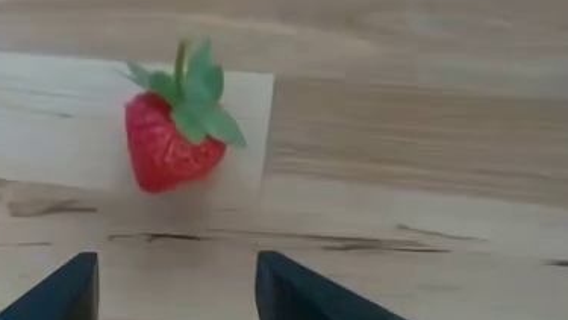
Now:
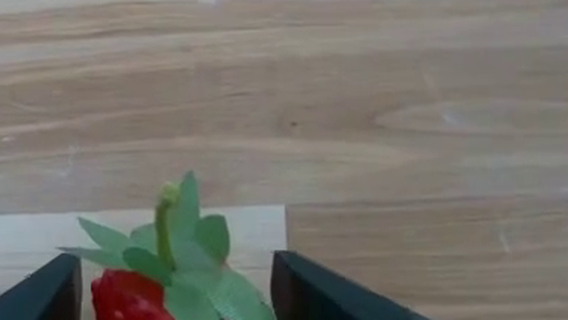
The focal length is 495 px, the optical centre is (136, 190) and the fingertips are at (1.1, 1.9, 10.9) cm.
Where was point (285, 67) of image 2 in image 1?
out of view
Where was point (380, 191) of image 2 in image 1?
[349, 74]
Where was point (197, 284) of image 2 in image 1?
[196, 112]
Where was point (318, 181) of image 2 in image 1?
[303, 59]
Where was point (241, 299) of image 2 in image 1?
[224, 127]
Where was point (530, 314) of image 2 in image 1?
[448, 179]
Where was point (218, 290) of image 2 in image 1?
[210, 118]
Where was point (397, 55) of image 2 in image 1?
out of view
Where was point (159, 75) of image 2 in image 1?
out of view
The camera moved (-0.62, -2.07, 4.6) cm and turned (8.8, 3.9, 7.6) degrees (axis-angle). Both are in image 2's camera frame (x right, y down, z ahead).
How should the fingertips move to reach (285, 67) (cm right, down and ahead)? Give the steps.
In image 1: out of view, so can't triangulate
Depth ≈ 12.4 cm
Right of the camera = (x − centre x) × depth / focal length = (285 − 136) × 12.4 / 495 = 3.7 cm
Down from the camera = (y − centre y) × depth / focal length = (67 − 190) × 12.4 / 495 = -3.1 cm
From the fingertips = (right, down, depth) − fingertips = (3.7, -3.1, 12.4) − (1.1, 1.9, 10.9) = (2.6, -5.0, 1.5) cm
Between the fingers? no
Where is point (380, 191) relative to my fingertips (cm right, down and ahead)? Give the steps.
In image 1: (349, 74)
Lens distortion: small
Corrected for the turn = (349, 74) rotated by (-8.8, -3.9, -7.6) degrees = (294, 130)
Parallax in x = 294 − 380 = -86 px
Pixels from centre = 294 − 136 = 158 px
Depth = (focal length × move right − pixels from centre × move ahead) / parallax = (495 × (-0.62) − 158 × 4.6) / (-86) = (-306.9 − 726.8) / (-86) = -1033.7 / (-86) = 12.0 cm
Right of the camera = (x − centre x) × depth / focal length = (380 − 136) × 12.0 / 495 = 5.9 cm
Down from the camera = (y − centre y) × depth / focal length = (191 − 190) × 12.0 / 495 = 0.0 cm
From the fingertips = (right, down, depth) − fingertips = (5.9, 0.0, 12.0) − (1.1, 1.9, 10.9) = (4.8, -1.9, 1.1) cm
Between the fingers? no
